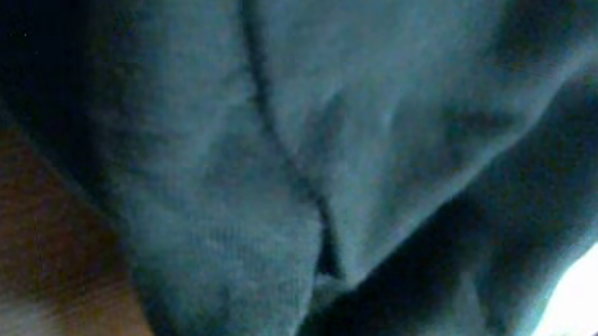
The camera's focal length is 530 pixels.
The actual distance between point (307, 49) and point (40, 318) is close to 5 cm.
When point (376, 38) and point (133, 22) are compared by camera distance, the farther is point (376, 38).
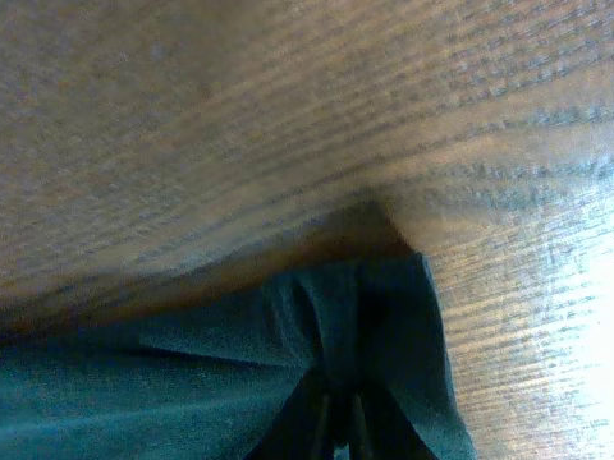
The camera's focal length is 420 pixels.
The actual distance between point (138, 22) and point (123, 401) is close to 10 cm.
When point (123, 401) and point (546, 166) are compared by camera distance, the farther is point (123, 401).
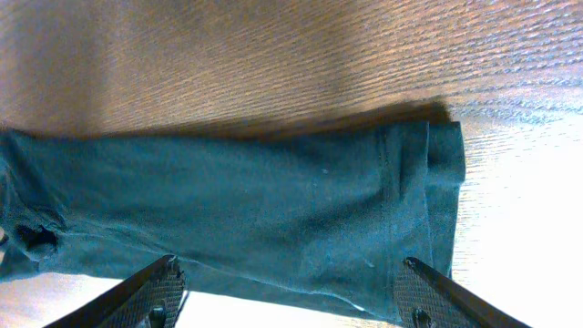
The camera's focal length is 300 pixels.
The actual distance between point (128, 97) and point (89, 66) is close to 5 cm.
When point (74, 195) and point (128, 97) are compared by camera distance, the farther is point (74, 195).
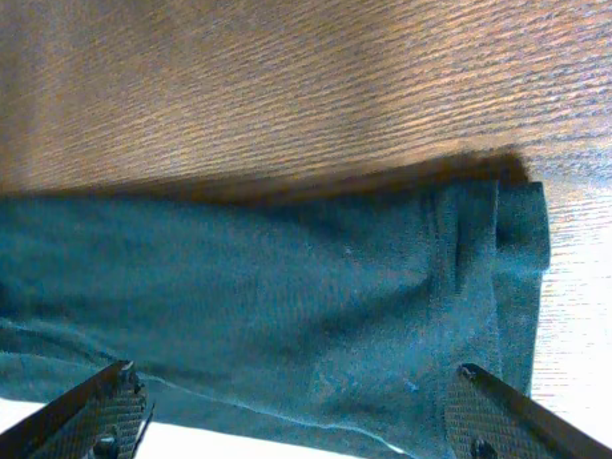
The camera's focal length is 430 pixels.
The actual distance between point (426, 157) and point (0, 429) is close to 45 cm.
When point (598, 81) and point (293, 430) are compared by camera distance, the farther is point (293, 430).
